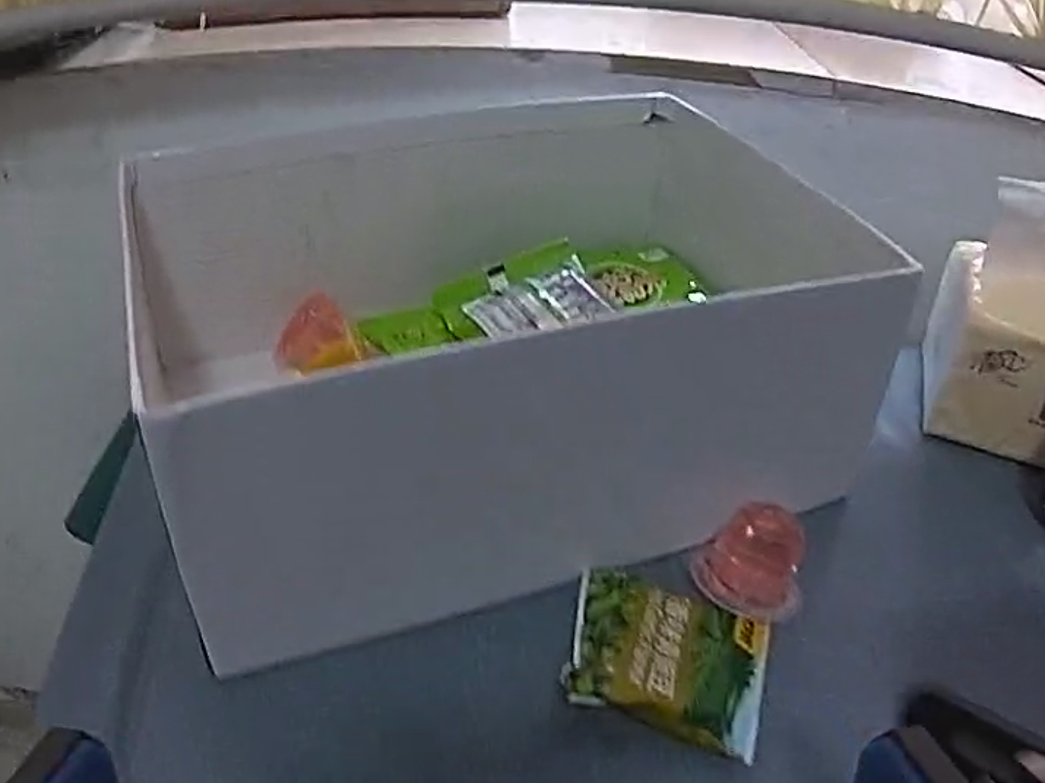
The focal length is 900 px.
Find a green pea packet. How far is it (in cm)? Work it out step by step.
Pixel: (681, 662)
Endpoints: (574, 628), (762, 694)
Size in pixels = sqrt((762 - 574)^2 + (694 - 628)^2) = 199 px
Actual size: about 7.1 cm
Distance = focal length * actual size / size in pixels = 900 * 7.1 / 199 = 32.1 cm
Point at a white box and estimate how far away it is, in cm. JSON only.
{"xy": [398, 490], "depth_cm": 28.2}
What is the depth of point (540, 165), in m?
0.449
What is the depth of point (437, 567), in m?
0.313
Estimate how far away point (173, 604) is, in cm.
33.3
